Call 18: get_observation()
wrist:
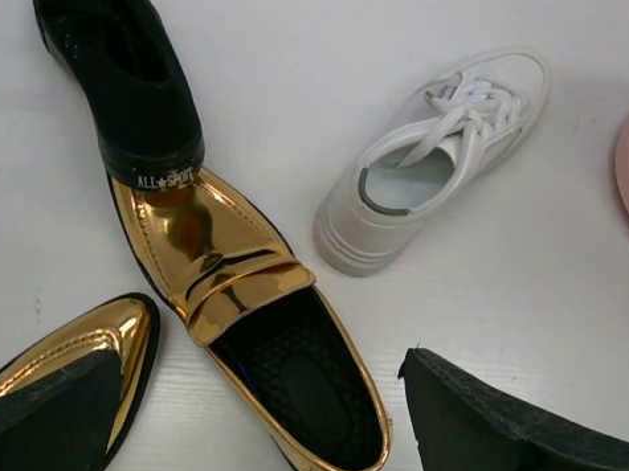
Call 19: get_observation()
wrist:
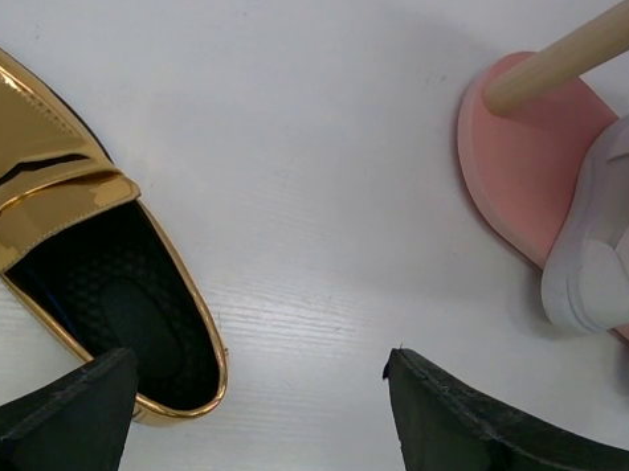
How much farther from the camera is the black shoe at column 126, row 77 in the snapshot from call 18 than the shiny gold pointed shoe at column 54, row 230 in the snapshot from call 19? 7 cm
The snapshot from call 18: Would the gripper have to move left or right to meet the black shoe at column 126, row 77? left
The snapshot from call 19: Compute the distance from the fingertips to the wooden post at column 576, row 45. 34 cm
